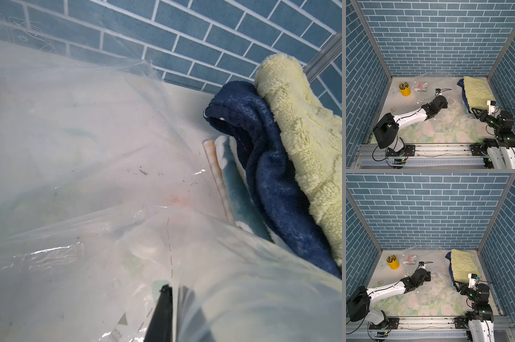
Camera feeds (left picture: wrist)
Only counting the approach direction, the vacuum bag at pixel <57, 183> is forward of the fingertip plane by 16 cm.
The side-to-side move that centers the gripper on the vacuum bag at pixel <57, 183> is 16 cm left.
